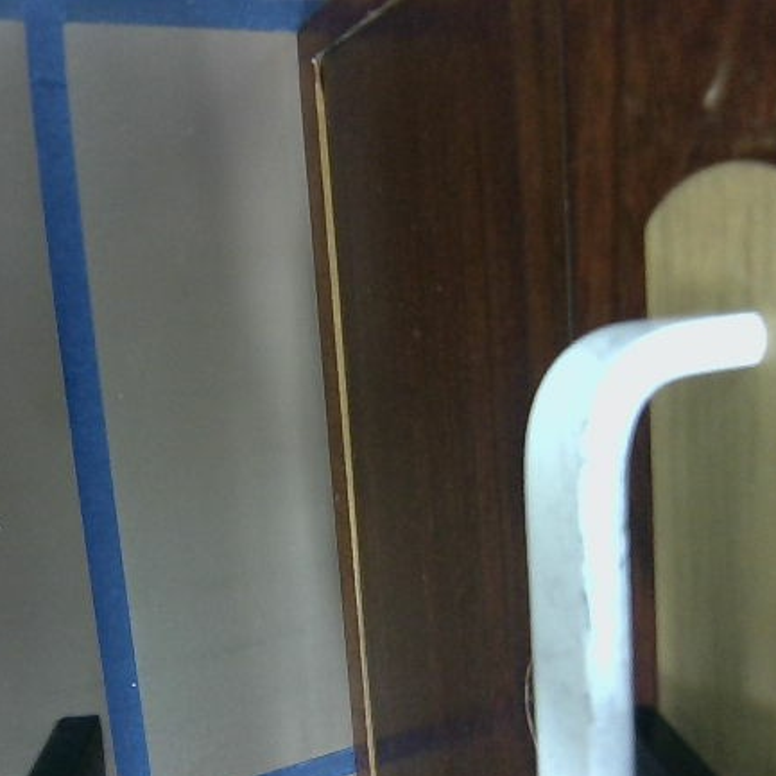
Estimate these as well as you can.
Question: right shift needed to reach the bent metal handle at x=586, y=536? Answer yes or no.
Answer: yes

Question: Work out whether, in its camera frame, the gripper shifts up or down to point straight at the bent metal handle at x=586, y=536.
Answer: Needs to go up.

